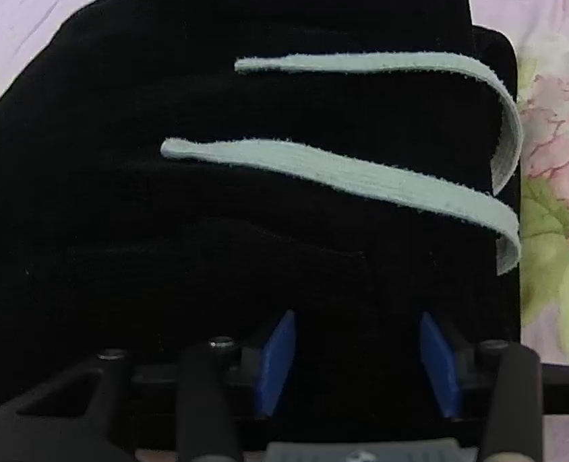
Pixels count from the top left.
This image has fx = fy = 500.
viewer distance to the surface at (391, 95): 17.3 cm
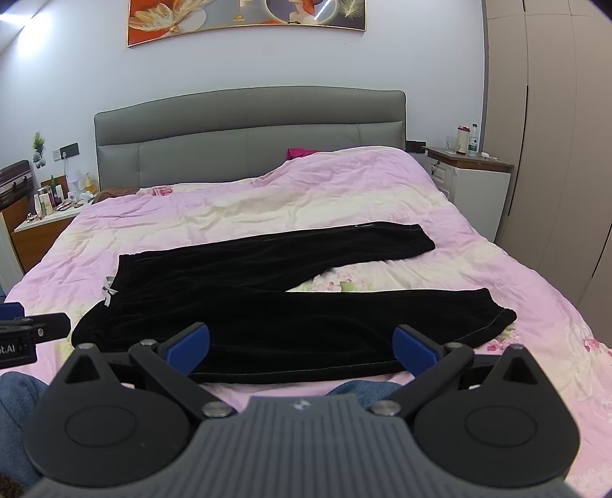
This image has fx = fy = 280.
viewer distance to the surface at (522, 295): 54.5 cm
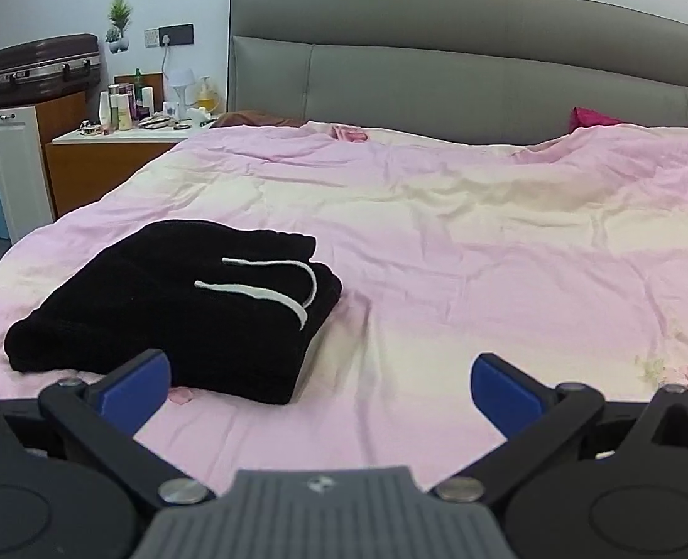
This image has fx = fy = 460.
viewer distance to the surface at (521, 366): 50.4 cm
